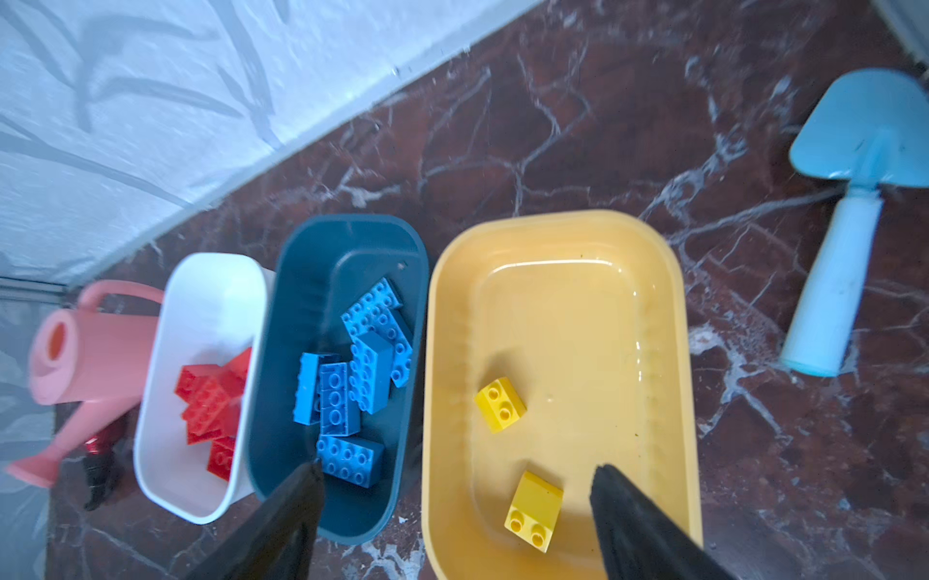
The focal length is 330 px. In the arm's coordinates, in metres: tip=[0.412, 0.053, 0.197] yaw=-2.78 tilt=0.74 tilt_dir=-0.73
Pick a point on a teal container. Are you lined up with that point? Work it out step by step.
Teal container: at (340, 252)
Where the gripper would land if lowered vertically: (539, 395)
Error right in the picture ≈ -0.202 m
Error up in the picture ≈ 0.133 m
Picture right, in the arm's axes = (cos(yaw), sin(yaw)) = (cos(-2.78), sin(-2.78)) = (-0.935, -0.354)
Picture up, in the arm's axes = (-sin(yaw), cos(yaw)) = (0.354, -0.935)
Move = error right × picture right + error up × picture up = -0.202 × (-0.935, -0.354) + 0.133 × (0.354, -0.935) = (0.236, -0.053) m
Goal = tip + move = (0.412, 0.053) + (0.236, -0.053) = (0.648, 0.000) m
Distance to move = √(0.236² + (-0.053)²) = 0.242 m
Lined up (within 0.02 m)? 0.242 ≥ 0.02, so no
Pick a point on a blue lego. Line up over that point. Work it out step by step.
Blue lego: at (372, 351)
Where the gripper would land if lowered vertically: (539, 395)
Error right in the picture ≈ -0.133 m
Error up in the picture ≈ 0.034 m
Picture right, in the arm's axes = (cos(yaw), sin(yaw)) = (cos(-2.78), sin(-2.78)) = (-0.935, -0.354)
Picture up, in the arm's axes = (-sin(yaw), cos(yaw)) = (0.354, -0.935)
Move = error right × picture right + error up × picture up = -0.133 × (-0.935, -0.354) + 0.034 × (0.354, -0.935) = (0.136, 0.015) m
Goal = tip + move = (0.412, 0.053) + (0.136, 0.015) = (0.548, 0.068) m
Distance to move = √(0.136² + 0.015²) = 0.137 m
Lined up before moving (within 0.02 m)? 0.137 ≥ 0.02, so no
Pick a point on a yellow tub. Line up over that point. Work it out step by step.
Yellow tub: at (556, 295)
Where the gripper would land if lowered vertically: (539, 395)
Error right in the picture ≈ 0.018 m
Error up in the picture ≈ 0.076 m
Picture right, in the arm's axes = (cos(yaw), sin(yaw)) = (cos(-2.78), sin(-2.78)) = (-0.935, -0.354)
Picture up, in the arm's axes = (-sin(yaw), cos(yaw)) = (0.354, -0.935)
Move = error right × picture right + error up × picture up = 0.018 × (-0.935, -0.354) + 0.076 × (0.354, -0.935) = (0.010, -0.077) m
Goal = tip + move = (0.412, 0.053) + (0.010, -0.077) = (0.422, -0.024) m
Distance to move = √(0.010² + (-0.077)²) = 0.078 m
Lined up before moving (within 0.02 m)? 0.078 ≥ 0.02, so no
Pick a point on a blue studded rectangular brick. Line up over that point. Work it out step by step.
Blue studded rectangular brick: at (350, 457)
Where the gripper would land if lowered vertically: (539, 395)
Error right in the picture ≈ -0.169 m
Error up in the picture ≈ -0.056 m
Picture right, in the arm's axes = (cos(yaw), sin(yaw)) = (cos(-2.78), sin(-2.78)) = (-0.935, -0.354)
Picture up, in the arm's axes = (-sin(yaw), cos(yaw)) = (0.354, -0.935)
Move = error right × picture right + error up × picture up = -0.169 × (-0.935, -0.354) + (-0.056) × (0.354, -0.935) = (0.138, 0.112) m
Goal = tip + move = (0.412, 0.053) + (0.138, 0.112) = (0.550, 0.165) m
Distance to move = √(0.138² + 0.112²) = 0.178 m
Lined up before moving (within 0.02 m)? 0.178 ≥ 0.02, so no
